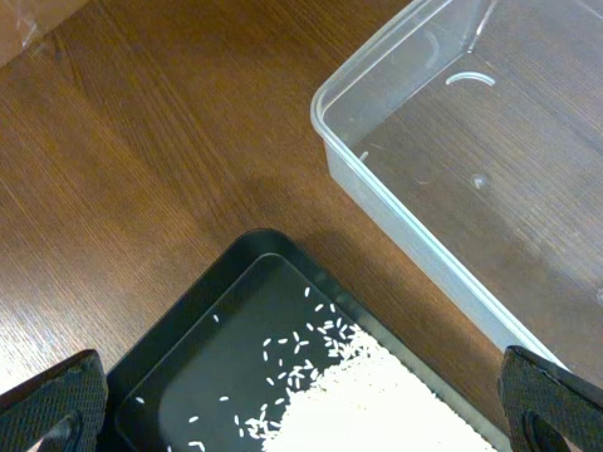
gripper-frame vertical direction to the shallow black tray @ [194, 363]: down
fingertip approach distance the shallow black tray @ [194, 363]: 0.145 meters
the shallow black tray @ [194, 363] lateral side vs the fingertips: left
